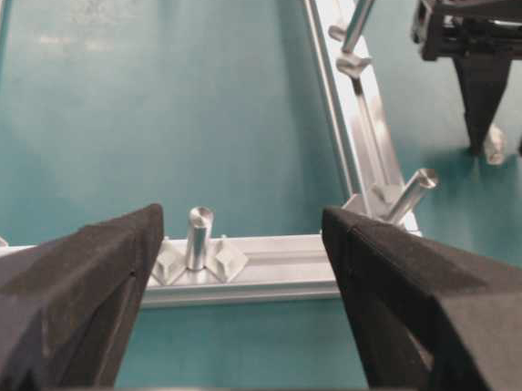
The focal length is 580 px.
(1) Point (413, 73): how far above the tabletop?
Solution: 0 millimeters.
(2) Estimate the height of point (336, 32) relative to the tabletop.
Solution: 35 millimeters.
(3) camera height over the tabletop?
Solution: 332 millimeters.
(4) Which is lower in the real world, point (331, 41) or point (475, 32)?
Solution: Point (331, 41).
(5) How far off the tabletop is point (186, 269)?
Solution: 29 millimeters.
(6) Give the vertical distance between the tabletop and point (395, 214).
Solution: 42 millimeters.
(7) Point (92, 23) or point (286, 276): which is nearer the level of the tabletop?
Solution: Point (92, 23).
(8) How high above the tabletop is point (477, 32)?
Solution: 99 millimeters.
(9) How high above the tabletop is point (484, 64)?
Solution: 84 millimeters.
